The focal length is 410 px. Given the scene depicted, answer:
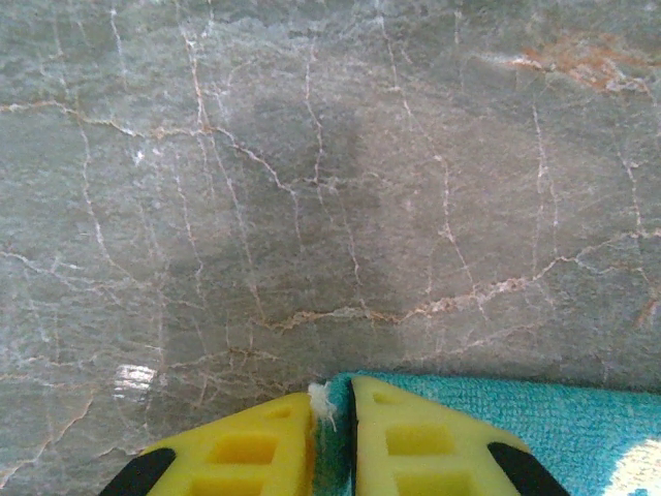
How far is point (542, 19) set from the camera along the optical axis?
8.2 centimetres

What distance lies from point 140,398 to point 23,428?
26 mm

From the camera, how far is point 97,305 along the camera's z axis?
0.085 meters

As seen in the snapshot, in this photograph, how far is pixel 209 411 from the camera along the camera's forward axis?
0.093 meters

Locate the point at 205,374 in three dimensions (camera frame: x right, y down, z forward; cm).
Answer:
(-2.7, 2.8, 9.1)

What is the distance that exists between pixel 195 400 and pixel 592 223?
99 mm

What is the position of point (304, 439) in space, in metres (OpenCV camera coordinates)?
(-0.004, 0.032, 0.067)

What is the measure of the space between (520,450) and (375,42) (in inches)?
2.99

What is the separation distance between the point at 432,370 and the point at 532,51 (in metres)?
0.073

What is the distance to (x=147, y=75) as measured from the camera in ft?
0.252

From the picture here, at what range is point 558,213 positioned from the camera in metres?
0.091

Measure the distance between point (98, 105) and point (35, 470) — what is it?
8.3 cm

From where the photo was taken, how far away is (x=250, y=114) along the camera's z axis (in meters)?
0.080

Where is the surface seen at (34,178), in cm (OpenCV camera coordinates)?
(-5.7, -1.4, 7.9)

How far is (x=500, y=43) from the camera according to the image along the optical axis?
8.2 centimetres

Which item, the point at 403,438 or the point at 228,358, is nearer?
the point at 403,438

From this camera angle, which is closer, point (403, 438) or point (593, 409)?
point (403, 438)

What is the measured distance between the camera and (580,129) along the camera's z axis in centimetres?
8.7

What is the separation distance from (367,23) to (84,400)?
0.328 feet

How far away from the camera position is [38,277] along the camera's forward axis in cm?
8.3
